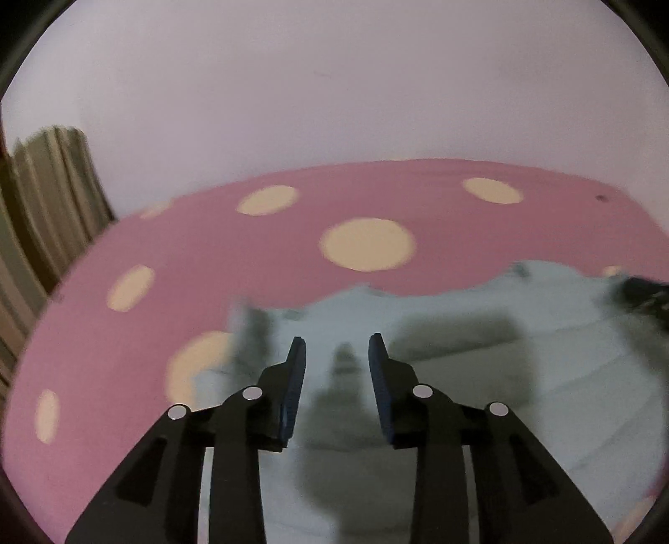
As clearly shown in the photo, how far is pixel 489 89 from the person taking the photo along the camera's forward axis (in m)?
0.335

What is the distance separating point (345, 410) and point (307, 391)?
1.26 inches

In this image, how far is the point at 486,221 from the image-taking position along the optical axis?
0.949 ft

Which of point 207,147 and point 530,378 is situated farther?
point 207,147

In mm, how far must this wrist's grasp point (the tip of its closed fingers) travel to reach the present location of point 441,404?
67

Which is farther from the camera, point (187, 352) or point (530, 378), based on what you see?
point (187, 352)

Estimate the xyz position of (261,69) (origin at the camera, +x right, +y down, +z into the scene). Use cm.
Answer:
(-13.0, -35.5, 32.2)

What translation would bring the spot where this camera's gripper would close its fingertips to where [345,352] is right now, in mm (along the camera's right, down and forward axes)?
(6, 23, 63)

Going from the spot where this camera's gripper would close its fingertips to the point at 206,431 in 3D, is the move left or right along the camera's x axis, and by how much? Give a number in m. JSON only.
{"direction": "left", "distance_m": 0.042}

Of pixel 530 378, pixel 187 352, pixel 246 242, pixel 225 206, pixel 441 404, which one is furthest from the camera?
pixel 225 206

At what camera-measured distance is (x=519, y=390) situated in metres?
0.144

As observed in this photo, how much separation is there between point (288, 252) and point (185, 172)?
39.6 centimetres

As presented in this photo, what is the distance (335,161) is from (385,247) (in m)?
0.281

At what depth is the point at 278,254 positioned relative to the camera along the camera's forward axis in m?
0.294

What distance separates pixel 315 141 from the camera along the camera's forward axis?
447 mm

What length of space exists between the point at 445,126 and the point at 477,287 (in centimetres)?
36.8

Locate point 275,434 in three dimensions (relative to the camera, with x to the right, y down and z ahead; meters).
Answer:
(-0.019, 0.048, 0.068)

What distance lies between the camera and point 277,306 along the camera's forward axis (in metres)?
0.239

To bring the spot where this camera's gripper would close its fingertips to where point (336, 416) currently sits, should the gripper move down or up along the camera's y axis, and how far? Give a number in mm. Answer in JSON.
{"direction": "down", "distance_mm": 61}

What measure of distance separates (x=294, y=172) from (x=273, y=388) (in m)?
0.454

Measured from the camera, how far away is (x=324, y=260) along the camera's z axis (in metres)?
0.276

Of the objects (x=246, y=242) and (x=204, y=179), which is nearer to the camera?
(x=246, y=242)

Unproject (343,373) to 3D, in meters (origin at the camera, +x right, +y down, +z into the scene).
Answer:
(0.004, 0.071, 0.183)

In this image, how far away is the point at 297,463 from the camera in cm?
13.9

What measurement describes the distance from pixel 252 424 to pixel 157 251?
1.299ft

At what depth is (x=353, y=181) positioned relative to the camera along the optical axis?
1.311ft

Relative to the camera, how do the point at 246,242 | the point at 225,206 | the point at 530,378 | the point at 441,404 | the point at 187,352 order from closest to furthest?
the point at 441,404 < the point at 530,378 < the point at 187,352 < the point at 246,242 < the point at 225,206
